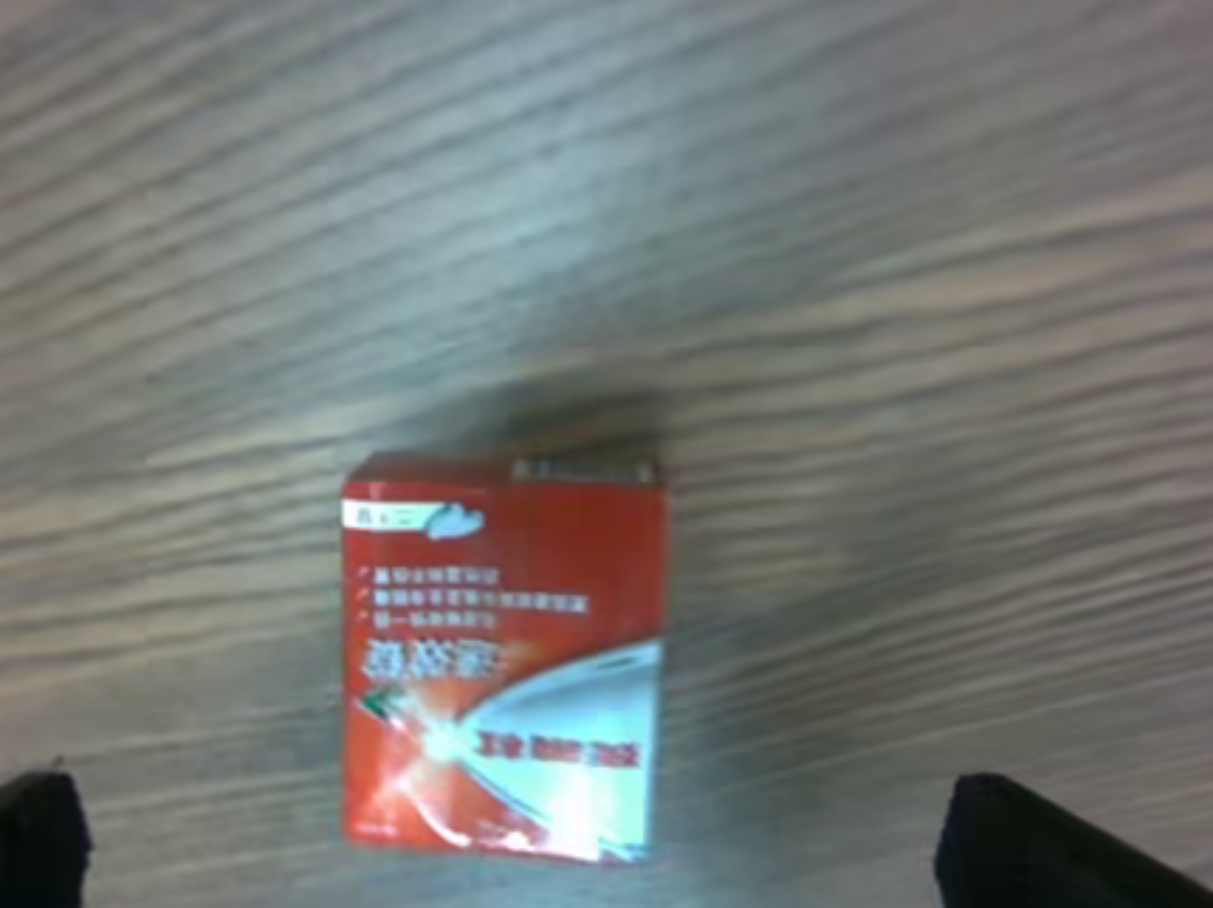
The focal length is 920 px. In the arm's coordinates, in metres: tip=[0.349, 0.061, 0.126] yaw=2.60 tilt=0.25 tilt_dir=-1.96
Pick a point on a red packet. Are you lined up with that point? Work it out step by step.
Red packet: pixel (503, 551)
Going straight down, the gripper lands at: (519, 587)
Offset right in the picture ≈ -0.003 m
Offset up in the picture ≈ 0.007 m
Picture right, in the arm's axes = (cos(yaw), sin(yaw)) = (cos(2.60), sin(2.60)) = (-0.857, 0.516)
Picture up, in the arm's axes = (-sin(yaw), cos(yaw)) = (-0.516, -0.857)
Move = offset right × picture right + offset up × picture up = -0.003 × (-0.857, 0.516) + 0.007 × (-0.516, -0.857) = (-0.001, -0.008) m
New position = tip + move = (0.349, 0.061) + (-0.001, -0.008) = (0.348, 0.053) m
Length of the move = √((-0.001)² + (-0.008)²) = 0.008 m
Lined up (within 0.02 m)? 0.008 < 0.02, so yes
